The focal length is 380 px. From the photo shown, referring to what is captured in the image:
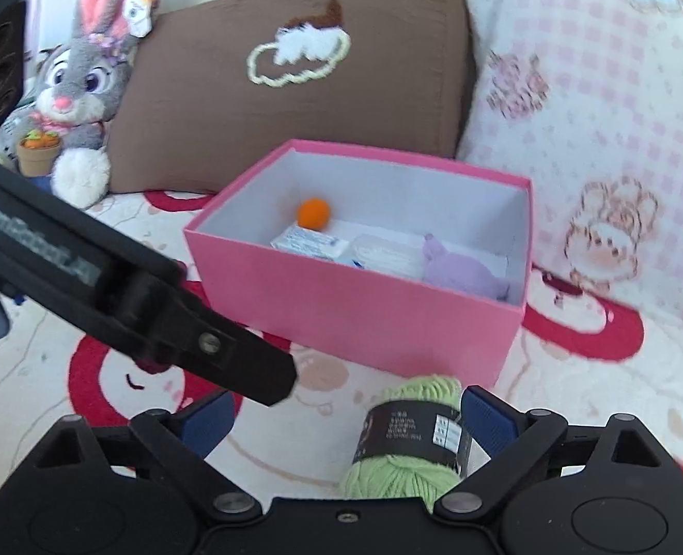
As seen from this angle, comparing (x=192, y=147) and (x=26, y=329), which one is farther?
(x=192, y=147)

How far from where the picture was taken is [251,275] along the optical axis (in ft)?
1.040

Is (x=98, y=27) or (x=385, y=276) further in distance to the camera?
(x=98, y=27)

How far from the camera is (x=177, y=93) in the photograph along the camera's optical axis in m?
0.526

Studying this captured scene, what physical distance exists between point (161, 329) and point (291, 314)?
0.248 meters

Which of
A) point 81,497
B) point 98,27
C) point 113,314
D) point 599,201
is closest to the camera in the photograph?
point 81,497

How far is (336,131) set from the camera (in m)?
0.440

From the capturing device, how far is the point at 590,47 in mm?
277

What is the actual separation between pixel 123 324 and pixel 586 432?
0.115 meters

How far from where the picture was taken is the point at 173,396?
310mm

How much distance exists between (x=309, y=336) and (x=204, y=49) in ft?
1.581

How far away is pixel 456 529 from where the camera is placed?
47 mm

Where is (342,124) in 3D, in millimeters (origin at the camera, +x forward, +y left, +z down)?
(433, -1, -182)

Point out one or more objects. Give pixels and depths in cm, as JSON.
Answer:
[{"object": "brown pillow", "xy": [299, 76], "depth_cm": 43.0}, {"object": "grey rabbit plush", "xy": [77, 87], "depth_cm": 50.9}, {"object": "pink checked pillow", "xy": [609, 128], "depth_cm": 30.5}, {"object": "yarn", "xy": [413, 443], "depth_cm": 20.7}]

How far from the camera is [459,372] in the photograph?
0.945 ft

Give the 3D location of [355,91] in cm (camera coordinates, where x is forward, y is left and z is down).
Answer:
(41.1, -1.5, -21.7)

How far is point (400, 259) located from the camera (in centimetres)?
40.0

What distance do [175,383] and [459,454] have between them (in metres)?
0.251
